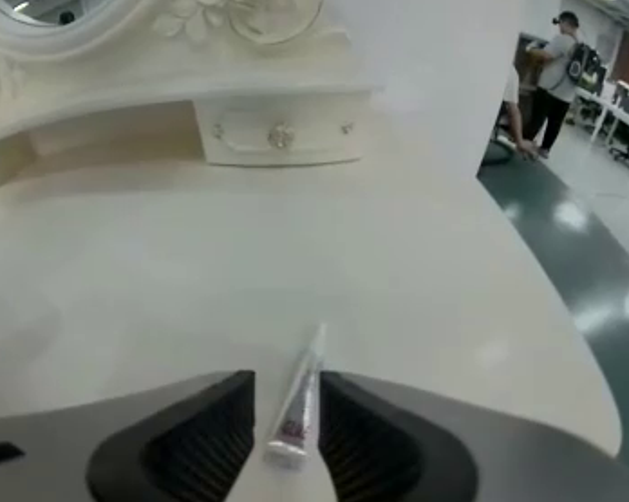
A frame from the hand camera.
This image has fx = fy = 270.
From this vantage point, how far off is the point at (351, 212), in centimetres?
Close to 23.0 centimetres.

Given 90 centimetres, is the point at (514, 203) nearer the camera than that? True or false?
False

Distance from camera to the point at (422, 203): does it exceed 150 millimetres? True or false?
True

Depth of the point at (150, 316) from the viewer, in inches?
It's roughly 6.1 inches from the lens.

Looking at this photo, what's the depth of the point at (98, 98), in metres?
Approximately 0.209 metres.

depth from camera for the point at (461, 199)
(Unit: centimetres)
It's about 25.1 centimetres away.

